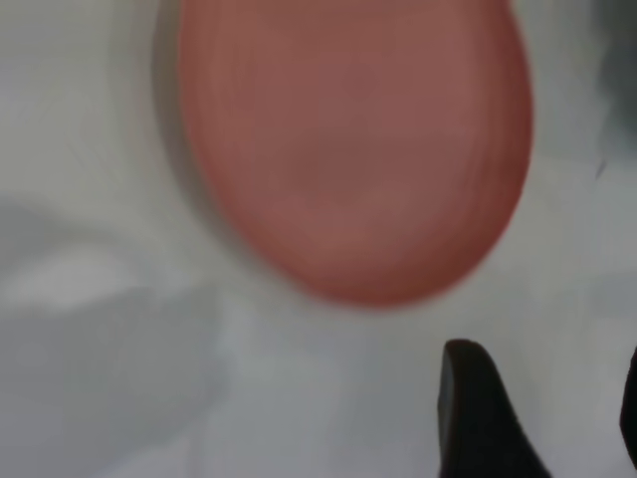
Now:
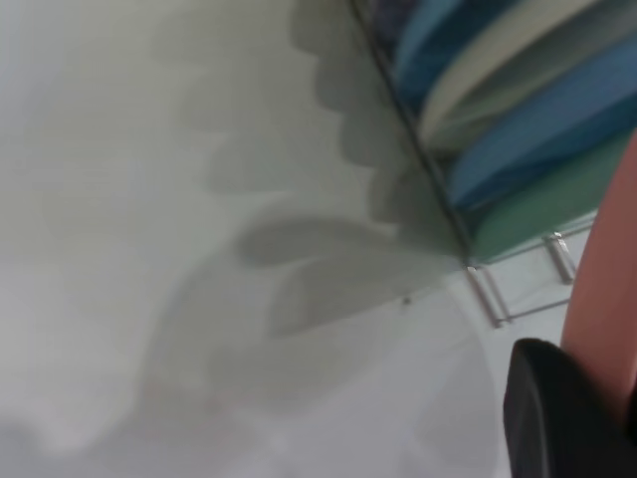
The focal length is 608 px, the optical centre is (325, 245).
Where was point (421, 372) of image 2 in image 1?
[583, 275]
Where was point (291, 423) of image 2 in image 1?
[482, 269]
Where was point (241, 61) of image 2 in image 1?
out of view
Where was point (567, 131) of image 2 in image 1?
out of view
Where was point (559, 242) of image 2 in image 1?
out of view
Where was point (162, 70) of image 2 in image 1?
out of view
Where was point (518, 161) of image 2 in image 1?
out of view
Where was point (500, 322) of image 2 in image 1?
out of view
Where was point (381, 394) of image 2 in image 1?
[549, 278]
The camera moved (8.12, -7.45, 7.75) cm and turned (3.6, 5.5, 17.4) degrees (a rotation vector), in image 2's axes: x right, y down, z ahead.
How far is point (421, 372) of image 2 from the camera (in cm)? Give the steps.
In image 1: (583, 275)
Lens distortion: small
With the camera's turn undone = (583, 275) rotated by (-3.6, -5.5, -17.4) degrees = (521, 244)
Parallax in y = 244 − 372 = -128 px
Pixels from centre = 244 − 245 = -1 px
Depth = (focal length × move down − pixels from centre × move ahead) ÷ parallax = (608 × (-7.45) − (-1) × 7.75) ÷ (-128) = (-4529.6 − (-7.75)) ÷ (-128) = -4521.85 ÷ (-128) = 35.3 cm
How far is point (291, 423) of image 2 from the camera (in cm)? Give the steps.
In image 1: (482, 269)
Lens distortion: small
With the camera's turn undone = (482, 269) rotated by (-3.6, -5.5, -17.4) degrees = (428, 267)
Parallax in y = 267 − 423 = -156 px
Pixels from centre = 267 − 245 = 22 px
Depth = (focal length × move down − pixels from centre × move ahead) ÷ parallax = (608 × (-7.45) − 22 × 7.75) ÷ (-156) = (-4529.6 − 170.5) ÷ (-156) = -4700.1 ÷ (-156) = 30.1 cm
